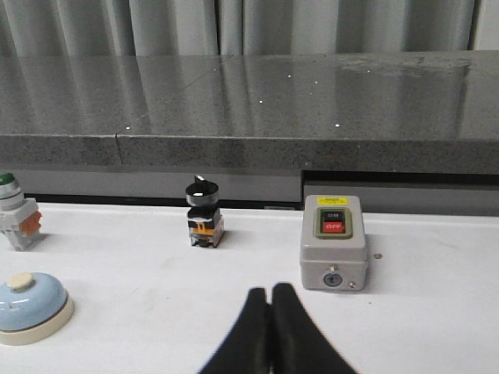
(1) Camera-to-grey switch box range?
Solution: 38.5cm
(2) I'm curious how wide the grey switch box is.
Solution: 5.6cm
